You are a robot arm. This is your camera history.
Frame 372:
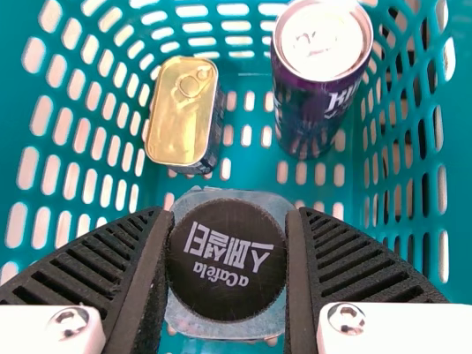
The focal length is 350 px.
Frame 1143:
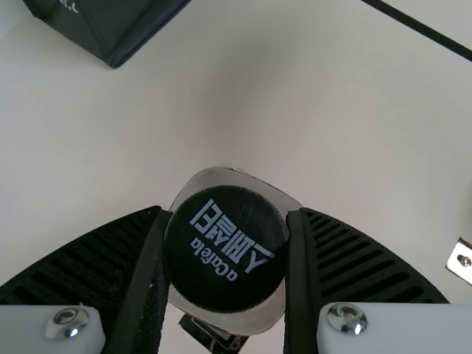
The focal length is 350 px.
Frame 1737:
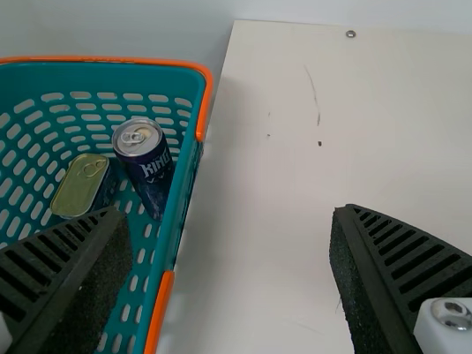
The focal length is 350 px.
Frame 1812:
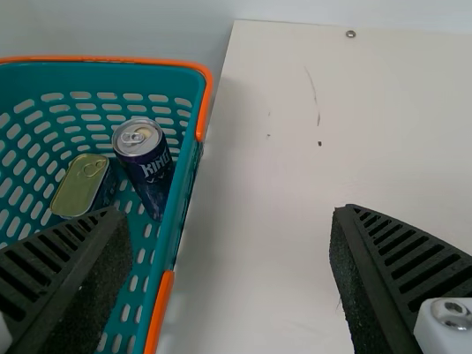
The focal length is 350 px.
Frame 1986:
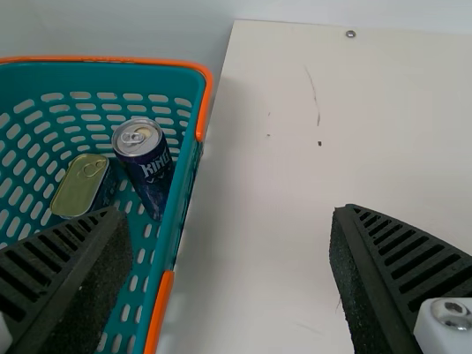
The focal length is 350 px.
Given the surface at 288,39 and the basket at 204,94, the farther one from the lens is the surface at 288,39.
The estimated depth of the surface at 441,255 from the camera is 8.4 centimetres.
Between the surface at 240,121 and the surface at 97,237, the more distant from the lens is the surface at 240,121.
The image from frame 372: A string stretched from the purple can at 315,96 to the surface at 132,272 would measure 14.9 centimetres.
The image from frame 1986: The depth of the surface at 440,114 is 39.7 centimetres.
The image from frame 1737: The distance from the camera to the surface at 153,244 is 47.7 centimetres.
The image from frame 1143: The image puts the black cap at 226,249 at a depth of 10.5 centimetres.
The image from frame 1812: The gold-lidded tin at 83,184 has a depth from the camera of 48.2 centimetres.
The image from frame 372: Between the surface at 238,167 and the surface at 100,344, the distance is 27.9 centimetres.
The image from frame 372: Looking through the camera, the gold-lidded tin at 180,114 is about 30.8 centimetres away.
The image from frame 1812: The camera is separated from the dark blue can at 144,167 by 38.0 centimetres.
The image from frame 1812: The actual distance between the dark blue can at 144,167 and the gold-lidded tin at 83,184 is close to 15.2 centimetres.
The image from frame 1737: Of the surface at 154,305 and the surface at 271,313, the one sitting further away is the surface at 271,313.
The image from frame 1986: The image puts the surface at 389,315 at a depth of 7.3 centimetres.
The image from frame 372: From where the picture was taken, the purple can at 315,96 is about 19.8 centimetres away.
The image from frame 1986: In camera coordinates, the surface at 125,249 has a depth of 11.5 centimetres.
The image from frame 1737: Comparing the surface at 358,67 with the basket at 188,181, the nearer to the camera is the basket at 188,181.
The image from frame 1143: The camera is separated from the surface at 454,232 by 34.8 centimetres.
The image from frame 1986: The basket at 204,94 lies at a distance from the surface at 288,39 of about 20.8 centimetres.
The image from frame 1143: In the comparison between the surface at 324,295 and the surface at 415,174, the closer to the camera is the surface at 324,295.
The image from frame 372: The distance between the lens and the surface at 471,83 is 15.0 centimetres.
